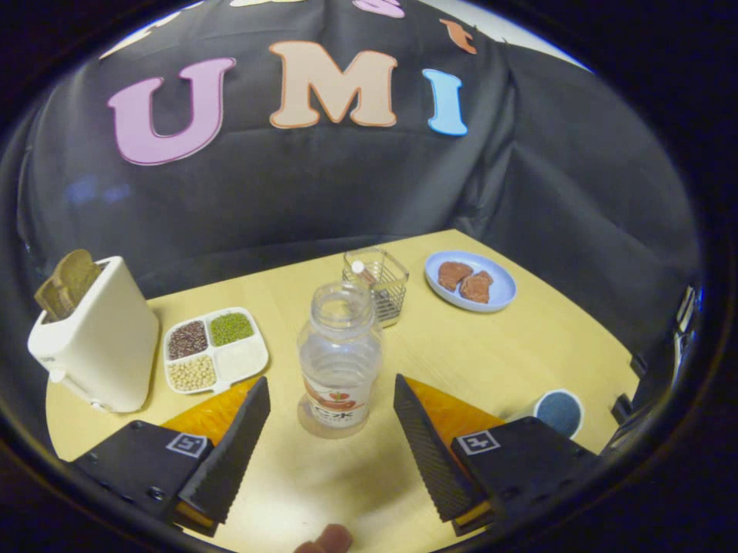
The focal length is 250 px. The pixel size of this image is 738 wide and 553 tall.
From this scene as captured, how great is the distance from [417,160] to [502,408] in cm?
70.6

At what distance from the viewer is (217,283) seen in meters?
0.43

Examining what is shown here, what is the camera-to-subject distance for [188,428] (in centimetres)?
6.5

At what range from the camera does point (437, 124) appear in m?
0.61

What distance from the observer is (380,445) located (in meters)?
0.21

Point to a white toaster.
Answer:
[98,338]

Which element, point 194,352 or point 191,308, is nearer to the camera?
point 194,352

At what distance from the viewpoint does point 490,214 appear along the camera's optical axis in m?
0.90

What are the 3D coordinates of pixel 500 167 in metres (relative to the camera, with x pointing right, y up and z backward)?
(0.549, 0.508, -0.839)

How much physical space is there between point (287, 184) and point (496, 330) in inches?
21.91

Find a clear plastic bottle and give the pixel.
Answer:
(339, 361)

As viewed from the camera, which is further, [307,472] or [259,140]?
[259,140]

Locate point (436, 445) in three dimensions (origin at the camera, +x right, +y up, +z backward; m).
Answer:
(0.028, -0.071, -0.071)

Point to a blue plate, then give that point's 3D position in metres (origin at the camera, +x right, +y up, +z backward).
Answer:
(470, 281), at (0.205, -0.010, -0.482)

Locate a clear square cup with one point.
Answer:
[377, 283]

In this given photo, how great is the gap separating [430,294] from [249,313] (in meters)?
0.33

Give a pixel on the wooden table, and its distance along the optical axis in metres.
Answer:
(502, 353), 0.347 metres

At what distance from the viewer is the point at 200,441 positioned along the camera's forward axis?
5.4 cm

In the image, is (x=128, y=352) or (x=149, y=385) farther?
(x=149, y=385)

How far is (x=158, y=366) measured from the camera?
248 millimetres

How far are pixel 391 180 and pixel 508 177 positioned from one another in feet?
1.99

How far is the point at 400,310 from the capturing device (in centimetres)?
42.4

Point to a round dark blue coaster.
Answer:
[559,412]
